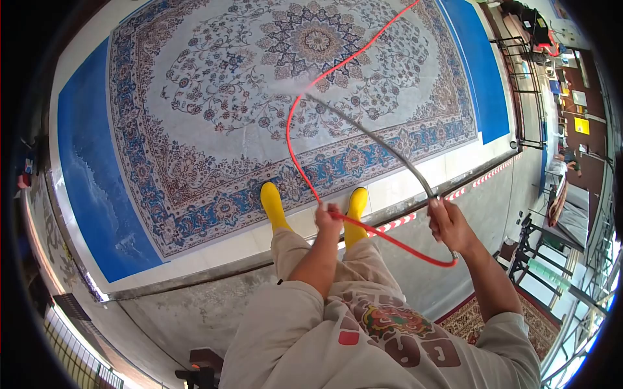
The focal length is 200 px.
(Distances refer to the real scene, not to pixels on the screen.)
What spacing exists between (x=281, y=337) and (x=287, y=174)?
0.98 meters

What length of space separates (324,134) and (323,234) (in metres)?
0.75

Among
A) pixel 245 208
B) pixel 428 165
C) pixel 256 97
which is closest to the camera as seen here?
pixel 256 97

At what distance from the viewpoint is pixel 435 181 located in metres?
1.47

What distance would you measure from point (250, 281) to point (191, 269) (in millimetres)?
430

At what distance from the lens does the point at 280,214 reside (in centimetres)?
104.3

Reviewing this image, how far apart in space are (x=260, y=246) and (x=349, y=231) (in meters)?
0.57

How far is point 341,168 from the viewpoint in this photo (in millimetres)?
1207

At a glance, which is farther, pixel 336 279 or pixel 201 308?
pixel 201 308

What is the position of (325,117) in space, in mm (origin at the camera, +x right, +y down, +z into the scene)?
(23, -467, 1103)

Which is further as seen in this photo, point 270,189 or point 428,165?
point 428,165

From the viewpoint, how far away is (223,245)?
1.14 metres

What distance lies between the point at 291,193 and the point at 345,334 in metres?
1.00

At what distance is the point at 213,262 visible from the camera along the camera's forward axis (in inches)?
44.85

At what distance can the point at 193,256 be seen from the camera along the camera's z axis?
1.11 meters

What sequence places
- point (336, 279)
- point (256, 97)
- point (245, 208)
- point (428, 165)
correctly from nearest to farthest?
point (336, 279) → point (256, 97) → point (245, 208) → point (428, 165)

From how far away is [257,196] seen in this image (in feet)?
3.66

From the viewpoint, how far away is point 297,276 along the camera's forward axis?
0.41 m

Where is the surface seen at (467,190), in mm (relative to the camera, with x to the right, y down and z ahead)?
(1428, -71, 1589)

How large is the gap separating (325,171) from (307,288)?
905 millimetres

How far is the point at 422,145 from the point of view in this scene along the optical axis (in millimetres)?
1337

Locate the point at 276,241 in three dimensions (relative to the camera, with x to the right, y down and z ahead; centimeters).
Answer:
(-18.1, 17.5, 77.5)
